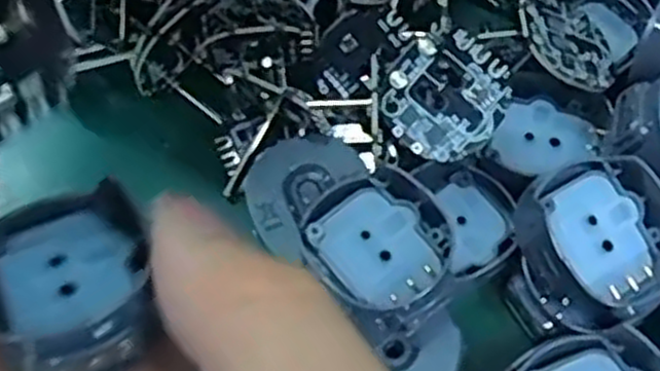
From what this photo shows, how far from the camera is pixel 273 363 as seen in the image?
82 mm

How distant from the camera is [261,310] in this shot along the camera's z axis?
0.284 ft

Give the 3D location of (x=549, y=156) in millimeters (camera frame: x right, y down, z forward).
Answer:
(45, -6, 166)

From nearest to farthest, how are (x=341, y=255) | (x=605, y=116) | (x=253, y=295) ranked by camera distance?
(x=253, y=295), (x=341, y=255), (x=605, y=116)

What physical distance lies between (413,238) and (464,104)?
0.028m

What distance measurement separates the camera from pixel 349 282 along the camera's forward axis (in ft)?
0.463

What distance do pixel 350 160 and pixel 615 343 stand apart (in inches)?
2.35

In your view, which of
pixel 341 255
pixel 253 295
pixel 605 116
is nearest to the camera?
pixel 253 295

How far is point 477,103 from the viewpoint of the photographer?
5.96 inches

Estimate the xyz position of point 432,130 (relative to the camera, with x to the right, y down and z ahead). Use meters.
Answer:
(0.019, -0.010, 0.151)

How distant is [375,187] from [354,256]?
14mm

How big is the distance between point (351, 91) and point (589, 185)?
0.054 metres

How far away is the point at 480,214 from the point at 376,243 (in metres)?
0.028

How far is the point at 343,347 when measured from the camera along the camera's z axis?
0.080 m

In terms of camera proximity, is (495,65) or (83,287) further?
(495,65)

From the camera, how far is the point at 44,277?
10.7cm

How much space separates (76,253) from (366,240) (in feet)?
0.177

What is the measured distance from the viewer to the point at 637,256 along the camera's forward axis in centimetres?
14.7

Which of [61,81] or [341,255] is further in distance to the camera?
[341,255]

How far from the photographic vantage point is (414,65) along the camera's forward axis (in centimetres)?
15.2

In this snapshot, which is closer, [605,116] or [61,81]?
[61,81]

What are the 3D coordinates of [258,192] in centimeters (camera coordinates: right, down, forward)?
(-1.4, 0.1, 15.6)

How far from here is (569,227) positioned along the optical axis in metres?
0.146
